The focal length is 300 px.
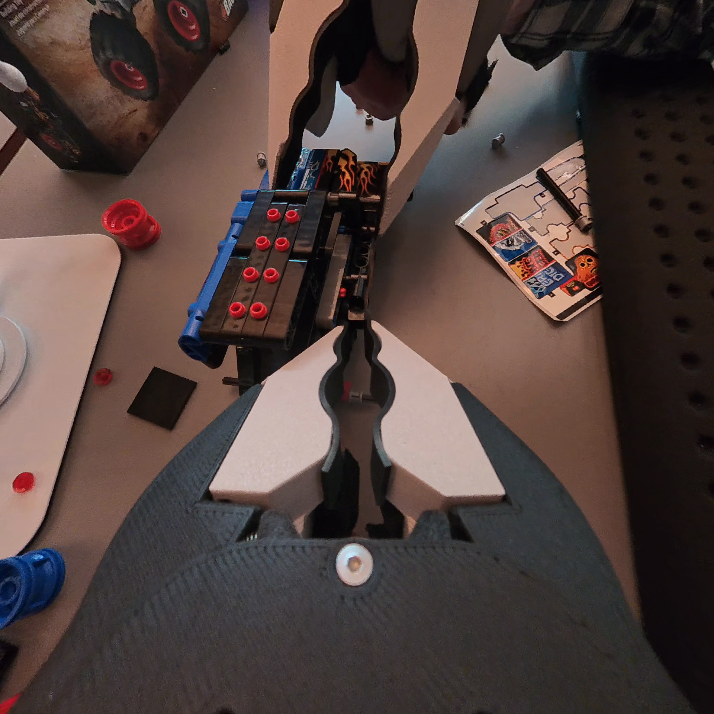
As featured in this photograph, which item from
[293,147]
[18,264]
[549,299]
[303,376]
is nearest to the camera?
[303,376]

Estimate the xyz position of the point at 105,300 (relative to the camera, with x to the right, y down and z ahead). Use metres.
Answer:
(-0.181, -0.041, 0.216)

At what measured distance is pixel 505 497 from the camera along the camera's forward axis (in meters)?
0.063

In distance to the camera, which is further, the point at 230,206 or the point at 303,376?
the point at 230,206

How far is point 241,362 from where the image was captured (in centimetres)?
12.7

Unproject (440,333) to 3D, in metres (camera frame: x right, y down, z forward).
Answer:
(0.055, -0.016, 0.195)

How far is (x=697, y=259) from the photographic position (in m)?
0.178

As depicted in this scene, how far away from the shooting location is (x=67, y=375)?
19.8 centimetres

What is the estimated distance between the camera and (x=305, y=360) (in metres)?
0.106

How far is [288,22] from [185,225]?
15.9cm

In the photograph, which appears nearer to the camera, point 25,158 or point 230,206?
point 230,206

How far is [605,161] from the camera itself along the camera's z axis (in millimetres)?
216

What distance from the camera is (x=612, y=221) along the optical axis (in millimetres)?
200

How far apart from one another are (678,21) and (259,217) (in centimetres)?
30.5

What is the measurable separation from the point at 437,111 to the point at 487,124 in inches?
6.81

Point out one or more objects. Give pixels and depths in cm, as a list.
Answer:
- flat black tile (162,398): 19.0 cm
- black dotted mat (656,309): 17.1 cm
- sticker sheet (537,239): 21.4 cm
- lego box (104,73): 22.5 cm

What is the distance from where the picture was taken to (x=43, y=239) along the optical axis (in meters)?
0.238

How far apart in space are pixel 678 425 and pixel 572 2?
0.853 feet
